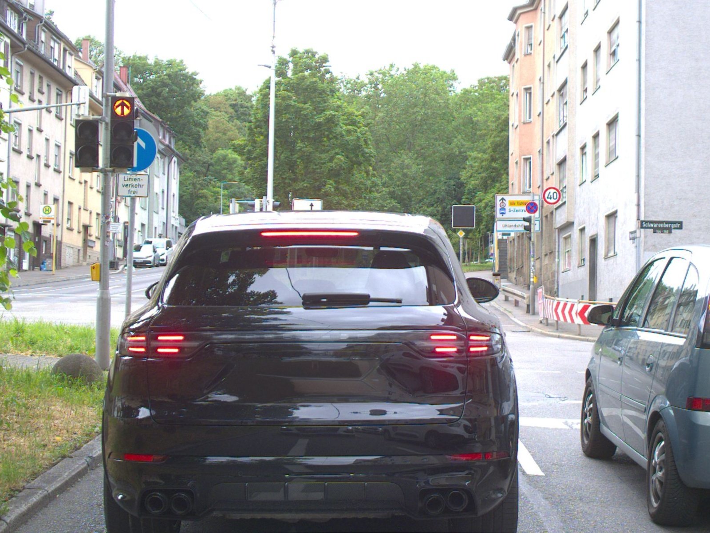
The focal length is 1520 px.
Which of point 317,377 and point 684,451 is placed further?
point 684,451

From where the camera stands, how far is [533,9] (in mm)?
66830

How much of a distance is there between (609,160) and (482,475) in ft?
137

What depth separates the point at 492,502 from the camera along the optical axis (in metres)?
6.70

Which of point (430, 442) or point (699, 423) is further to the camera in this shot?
point (699, 423)

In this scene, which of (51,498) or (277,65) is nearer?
(51,498)

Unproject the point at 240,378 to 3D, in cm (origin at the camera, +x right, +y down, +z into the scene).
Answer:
(-50, 48, 663)

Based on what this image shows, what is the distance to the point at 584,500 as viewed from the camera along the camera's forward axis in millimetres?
9196

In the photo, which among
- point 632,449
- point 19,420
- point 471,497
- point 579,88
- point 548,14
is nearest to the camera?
point 471,497

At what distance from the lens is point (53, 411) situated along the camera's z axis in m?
12.0

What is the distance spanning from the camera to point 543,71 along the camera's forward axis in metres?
66.2

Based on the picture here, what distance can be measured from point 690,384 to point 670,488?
1.98 feet

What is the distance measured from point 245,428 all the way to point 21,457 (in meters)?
3.40

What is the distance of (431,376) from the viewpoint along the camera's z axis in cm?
669

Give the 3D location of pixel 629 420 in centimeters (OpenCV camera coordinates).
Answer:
(177, 99, 978)

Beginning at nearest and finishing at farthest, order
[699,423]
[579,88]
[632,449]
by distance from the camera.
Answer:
[699,423], [632,449], [579,88]

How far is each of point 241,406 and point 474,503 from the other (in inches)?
44.2

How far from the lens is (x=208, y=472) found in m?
6.59

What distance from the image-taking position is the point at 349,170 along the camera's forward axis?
62.9m

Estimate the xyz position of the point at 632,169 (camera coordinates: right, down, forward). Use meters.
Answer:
(7.66, -2.67, 41.81)

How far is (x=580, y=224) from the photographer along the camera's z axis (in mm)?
53669

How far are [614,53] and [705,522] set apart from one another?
3863cm

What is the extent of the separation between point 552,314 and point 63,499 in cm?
3934
